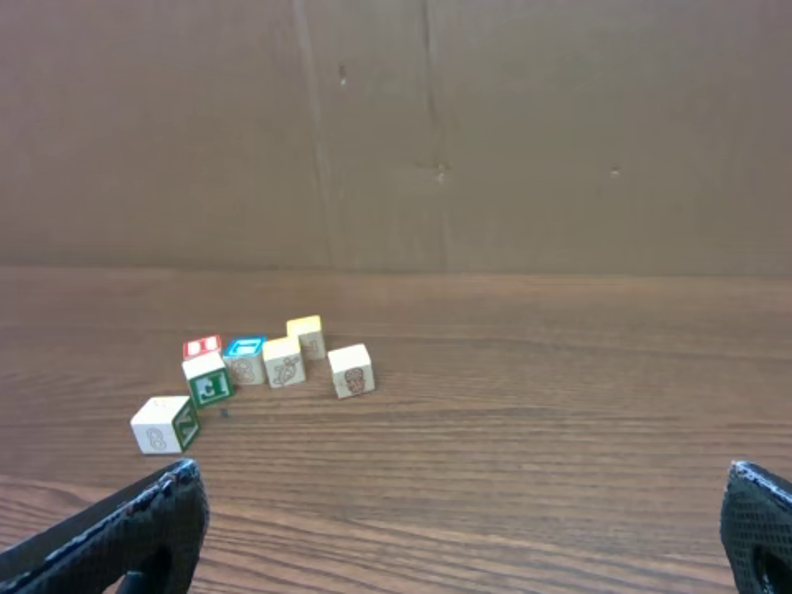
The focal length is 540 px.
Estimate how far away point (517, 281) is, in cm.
62.3
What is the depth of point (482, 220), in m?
0.62
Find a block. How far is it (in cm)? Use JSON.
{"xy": [165, 426], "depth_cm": 37.8}
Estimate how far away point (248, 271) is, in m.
0.71
